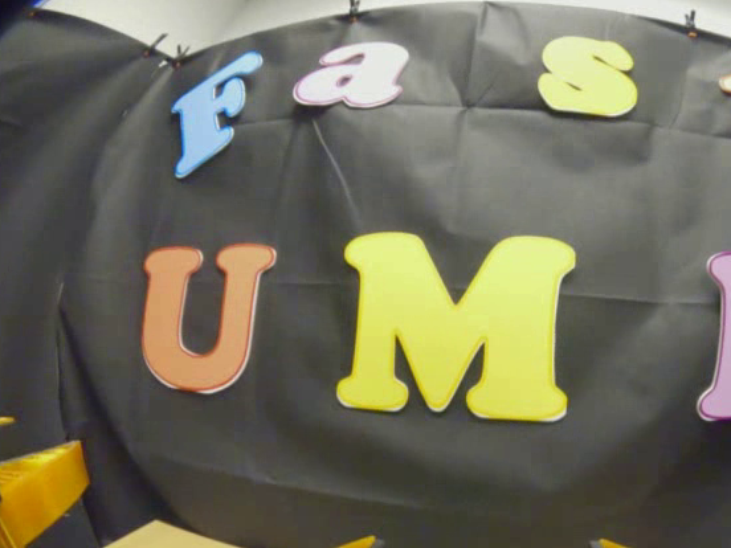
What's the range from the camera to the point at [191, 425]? 77.6 cm.
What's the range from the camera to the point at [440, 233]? 71.4 cm.
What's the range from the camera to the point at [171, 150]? 97.6 cm.
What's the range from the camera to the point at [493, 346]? 64.2 cm.
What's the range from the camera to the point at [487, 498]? 56.9 cm.
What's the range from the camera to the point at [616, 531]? 48.5 cm.
